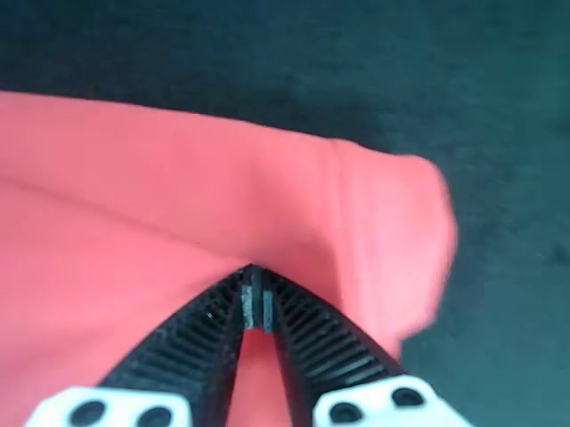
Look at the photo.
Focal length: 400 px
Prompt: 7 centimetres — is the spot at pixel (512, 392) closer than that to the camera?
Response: No.

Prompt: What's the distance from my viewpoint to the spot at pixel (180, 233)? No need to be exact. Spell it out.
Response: Thirteen centimetres.

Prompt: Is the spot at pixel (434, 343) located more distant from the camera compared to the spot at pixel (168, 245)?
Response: Yes.

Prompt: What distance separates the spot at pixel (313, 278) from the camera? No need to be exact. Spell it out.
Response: Thirteen centimetres.

